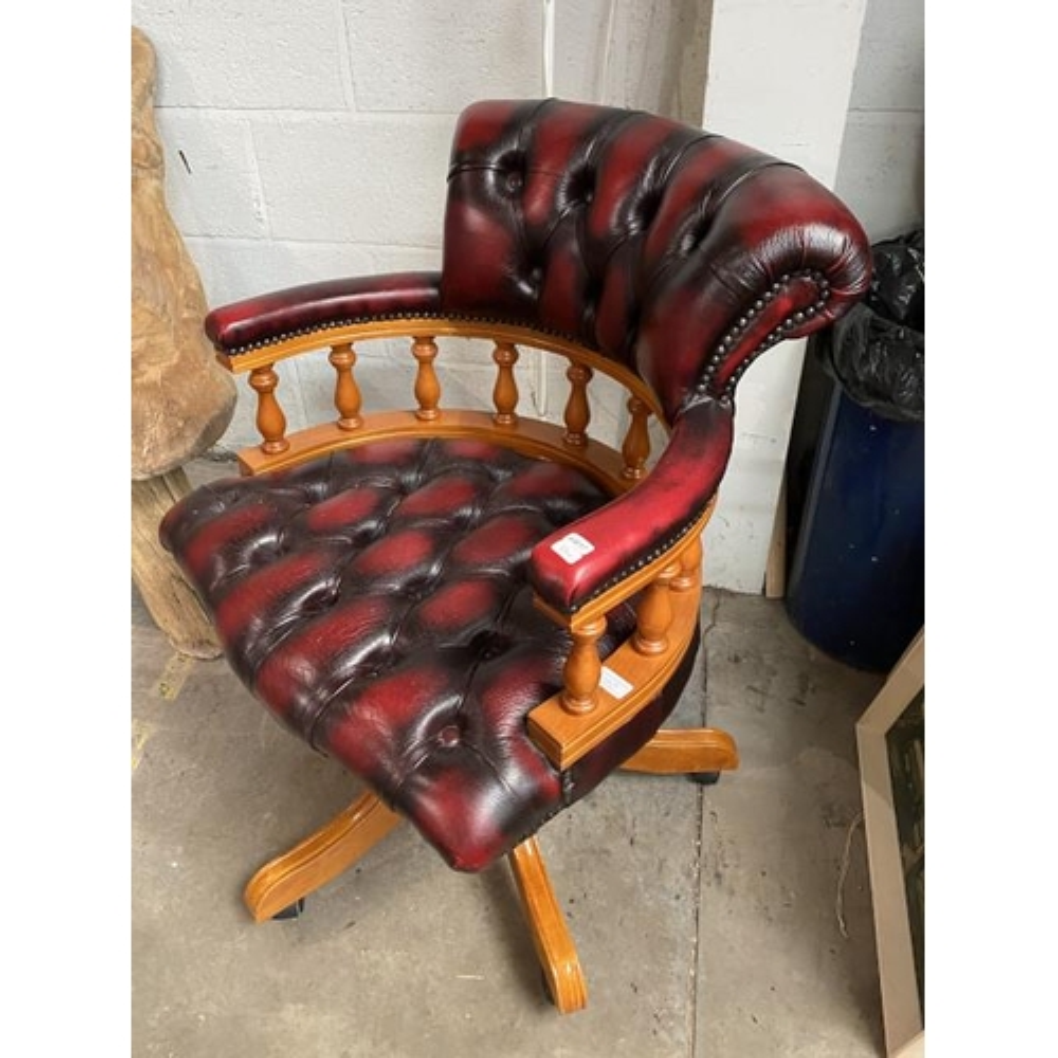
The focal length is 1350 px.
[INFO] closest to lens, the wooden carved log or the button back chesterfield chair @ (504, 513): The button back chesterfield chair
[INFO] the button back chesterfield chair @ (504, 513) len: 0.97 m
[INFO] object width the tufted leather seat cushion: 0.49 m
